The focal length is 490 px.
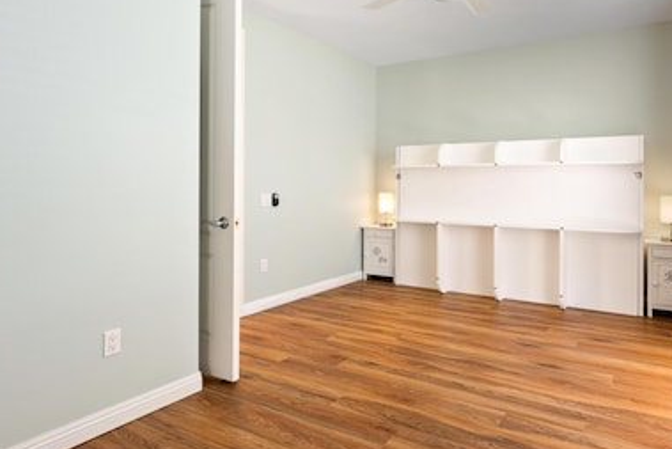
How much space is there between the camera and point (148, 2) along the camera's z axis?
91.9 inches

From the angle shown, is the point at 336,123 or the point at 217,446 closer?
the point at 217,446

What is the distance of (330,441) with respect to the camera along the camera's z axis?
85.3 inches

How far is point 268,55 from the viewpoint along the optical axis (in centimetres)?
441

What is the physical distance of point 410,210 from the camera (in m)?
5.37

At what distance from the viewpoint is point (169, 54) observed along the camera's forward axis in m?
2.44

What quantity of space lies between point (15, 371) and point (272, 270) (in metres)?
2.69

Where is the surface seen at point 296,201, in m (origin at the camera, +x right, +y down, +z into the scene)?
(-0.38, -0.24, 4.85)

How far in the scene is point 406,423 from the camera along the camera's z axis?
2308 millimetres

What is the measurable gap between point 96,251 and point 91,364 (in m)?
0.49

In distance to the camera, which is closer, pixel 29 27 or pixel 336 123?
pixel 29 27

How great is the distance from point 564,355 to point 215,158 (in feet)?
8.24

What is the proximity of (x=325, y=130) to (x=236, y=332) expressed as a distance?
9.55 ft

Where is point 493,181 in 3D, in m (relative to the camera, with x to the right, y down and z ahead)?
(1.60, -0.44, 4.87)

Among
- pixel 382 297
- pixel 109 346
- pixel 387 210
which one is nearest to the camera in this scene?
pixel 109 346

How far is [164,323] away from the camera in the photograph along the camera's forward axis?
8.30ft

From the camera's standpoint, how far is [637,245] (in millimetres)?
4194

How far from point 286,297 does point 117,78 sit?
287cm

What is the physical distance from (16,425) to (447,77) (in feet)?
16.1

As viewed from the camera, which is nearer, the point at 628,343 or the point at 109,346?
the point at 109,346

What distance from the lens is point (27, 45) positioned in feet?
6.28

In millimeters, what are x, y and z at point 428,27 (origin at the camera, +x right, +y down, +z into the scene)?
(874, -1866, 4456)

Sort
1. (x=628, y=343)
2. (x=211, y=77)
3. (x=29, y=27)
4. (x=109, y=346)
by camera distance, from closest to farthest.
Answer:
(x=29, y=27), (x=109, y=346), (x=211, y=77), (x=628, y=343)
